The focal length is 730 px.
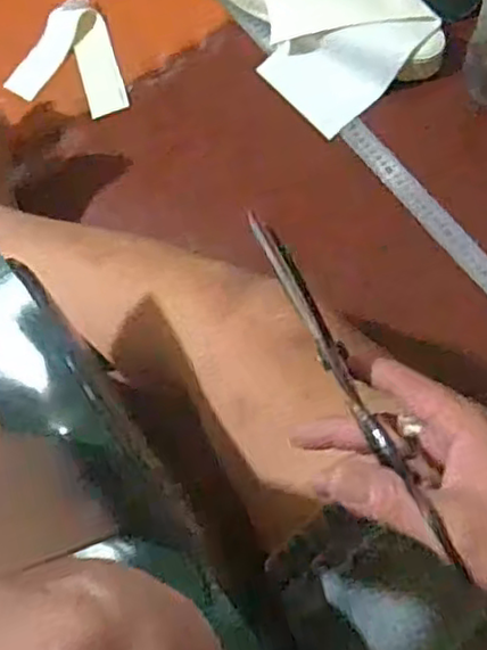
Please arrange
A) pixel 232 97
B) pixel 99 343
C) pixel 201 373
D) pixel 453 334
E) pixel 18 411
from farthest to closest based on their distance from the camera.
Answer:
pixel 232 97 > pixel 453 334 > pixel 99 343 > pixel 201 373 > pixel 18 411

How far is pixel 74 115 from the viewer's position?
0.889 metres

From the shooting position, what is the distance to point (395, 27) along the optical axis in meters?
0.802

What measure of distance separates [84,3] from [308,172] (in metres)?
0.374

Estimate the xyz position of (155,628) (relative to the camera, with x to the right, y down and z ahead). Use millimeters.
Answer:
(-22, 75, 202)

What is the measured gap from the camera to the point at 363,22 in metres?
0.812

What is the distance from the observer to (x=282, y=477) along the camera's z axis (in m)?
0.512

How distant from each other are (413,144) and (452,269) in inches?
6.49

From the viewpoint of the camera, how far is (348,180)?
0.794 m

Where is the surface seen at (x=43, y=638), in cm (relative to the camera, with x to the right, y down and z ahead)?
(-4.6, 7.1, 18.5)

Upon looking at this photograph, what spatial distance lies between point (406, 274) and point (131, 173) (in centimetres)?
34.7

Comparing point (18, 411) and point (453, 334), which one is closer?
point (18, 411)

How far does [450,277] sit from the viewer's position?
772 millimetres

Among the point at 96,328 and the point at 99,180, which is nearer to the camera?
the point at 96,328

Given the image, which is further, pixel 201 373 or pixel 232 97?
pixel 232 97

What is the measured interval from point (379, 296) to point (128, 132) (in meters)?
0.366

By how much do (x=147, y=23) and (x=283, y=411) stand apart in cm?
61.5

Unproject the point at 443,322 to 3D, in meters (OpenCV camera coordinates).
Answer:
(0.211, -0.003, 0.771)

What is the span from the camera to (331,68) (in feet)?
2.776

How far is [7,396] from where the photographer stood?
435 mm

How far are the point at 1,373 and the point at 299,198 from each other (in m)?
0.453

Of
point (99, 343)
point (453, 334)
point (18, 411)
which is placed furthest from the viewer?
point (453, 334)

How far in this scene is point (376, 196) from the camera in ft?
2.581
